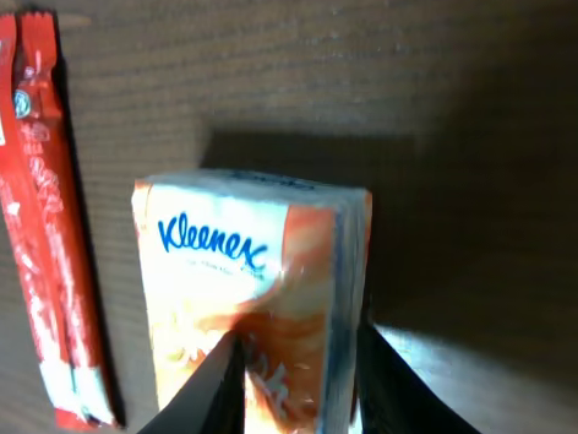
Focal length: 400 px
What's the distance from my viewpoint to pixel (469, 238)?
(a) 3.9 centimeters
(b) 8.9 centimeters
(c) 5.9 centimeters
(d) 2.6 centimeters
(b) 8.9 centimeters
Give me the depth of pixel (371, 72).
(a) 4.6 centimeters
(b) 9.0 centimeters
(b) 9.0 centimeters
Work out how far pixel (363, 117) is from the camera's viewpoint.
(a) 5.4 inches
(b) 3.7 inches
(b) 3.7 inches
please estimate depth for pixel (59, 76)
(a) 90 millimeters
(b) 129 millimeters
(b) 129 millimeters
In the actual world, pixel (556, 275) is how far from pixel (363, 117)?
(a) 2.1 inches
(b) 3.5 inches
(a) 2.1 inches
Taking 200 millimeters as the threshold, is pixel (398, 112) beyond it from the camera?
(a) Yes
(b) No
(b) No
